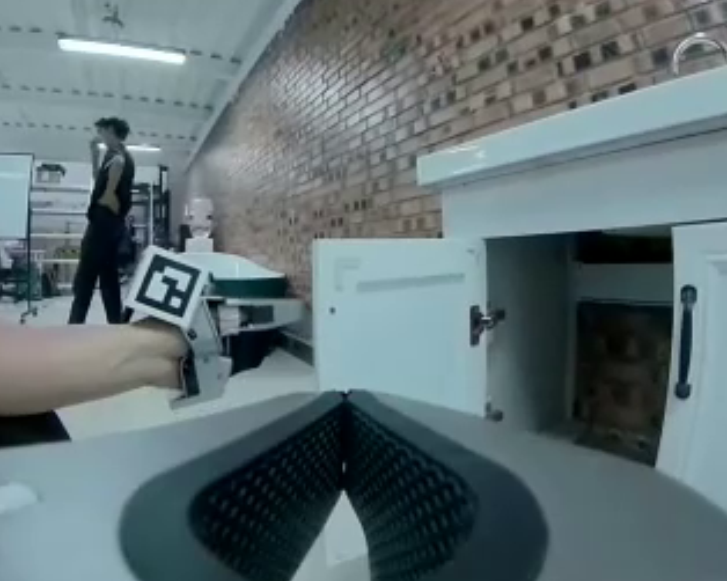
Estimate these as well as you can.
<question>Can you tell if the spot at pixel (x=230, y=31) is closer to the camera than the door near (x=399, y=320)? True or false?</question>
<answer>false</answer>
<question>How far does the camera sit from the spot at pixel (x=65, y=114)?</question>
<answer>about 345 centimetres</answer>
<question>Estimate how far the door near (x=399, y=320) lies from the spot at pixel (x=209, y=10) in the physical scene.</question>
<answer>about 331 centimetres</answer>
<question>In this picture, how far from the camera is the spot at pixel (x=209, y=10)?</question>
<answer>about 224 centimetres</answer>
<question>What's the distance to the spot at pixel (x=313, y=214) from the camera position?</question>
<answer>about 202 centimetres</answer>
